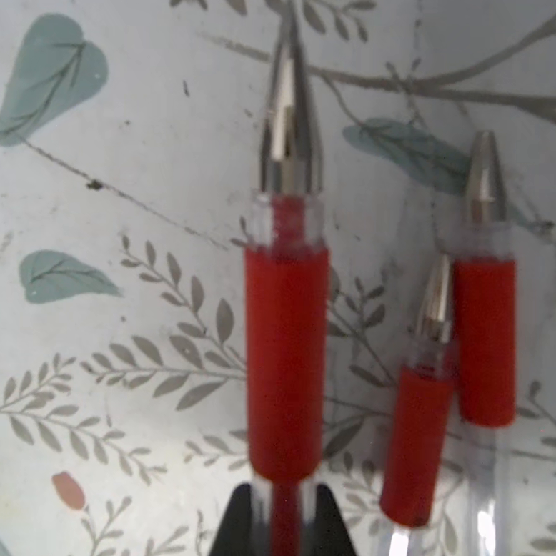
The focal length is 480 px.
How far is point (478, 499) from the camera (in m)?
0.102
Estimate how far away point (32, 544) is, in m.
0.117
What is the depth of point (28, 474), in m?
0.114
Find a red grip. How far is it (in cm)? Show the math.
Position in the image: (484, 279)
Edge pixels: (484, 259), (484, 426)
Size in pixels = 426 - 259 = 167 px
Actual size ~ 3.0 cm
Depth = focal length * actual size / size in pixels = 480 * 3.0 / 167 = 8.6 cm
